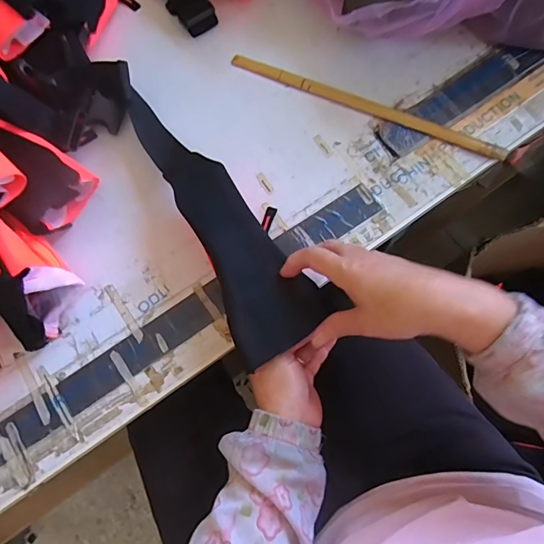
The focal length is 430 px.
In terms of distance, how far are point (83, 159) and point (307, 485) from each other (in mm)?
425

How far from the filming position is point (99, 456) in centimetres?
109.3

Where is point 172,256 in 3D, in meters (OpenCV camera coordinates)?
(-0.110, -0.017, 0.472)

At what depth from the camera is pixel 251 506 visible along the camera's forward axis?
332 mm

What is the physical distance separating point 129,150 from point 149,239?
0.373 feet

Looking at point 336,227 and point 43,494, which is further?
point 43,494

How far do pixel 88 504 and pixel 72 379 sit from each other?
83.8 centimetres

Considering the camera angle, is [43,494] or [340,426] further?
[43,494]

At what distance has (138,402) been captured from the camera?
43.4 centimetres

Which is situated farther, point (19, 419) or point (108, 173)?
point (108, 173)

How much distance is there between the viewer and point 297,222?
1.554ft

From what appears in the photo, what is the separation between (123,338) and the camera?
1.475 feet

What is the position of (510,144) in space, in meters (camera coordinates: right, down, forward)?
(0.270, -0.144, 0.481)

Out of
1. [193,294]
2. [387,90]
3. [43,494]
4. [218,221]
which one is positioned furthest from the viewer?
[43,494]

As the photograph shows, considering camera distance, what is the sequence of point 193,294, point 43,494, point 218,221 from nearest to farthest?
point 218,221 → point 193,294 → point 43,494

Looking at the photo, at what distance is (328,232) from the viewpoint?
46.6 cm

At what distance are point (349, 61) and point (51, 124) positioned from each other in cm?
35.4

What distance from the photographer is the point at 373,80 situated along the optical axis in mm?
510

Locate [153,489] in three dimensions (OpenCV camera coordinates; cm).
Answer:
(-13.2, 24.4, 47.8)

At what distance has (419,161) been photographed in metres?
0.482

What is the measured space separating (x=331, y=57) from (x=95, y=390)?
1.528ft

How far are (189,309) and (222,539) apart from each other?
0.217 meters

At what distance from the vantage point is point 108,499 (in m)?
1.087
